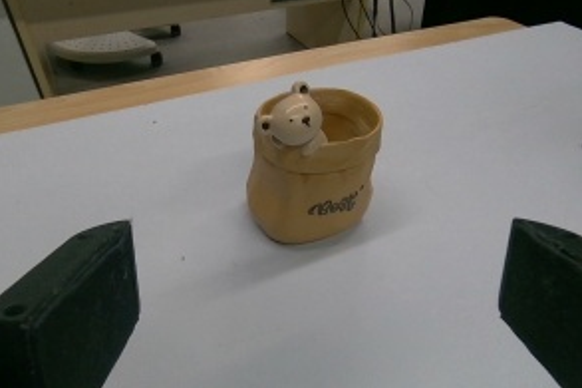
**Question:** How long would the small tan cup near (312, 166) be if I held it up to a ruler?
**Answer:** ~104 mm

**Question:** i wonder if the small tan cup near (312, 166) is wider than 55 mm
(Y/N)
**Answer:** Y

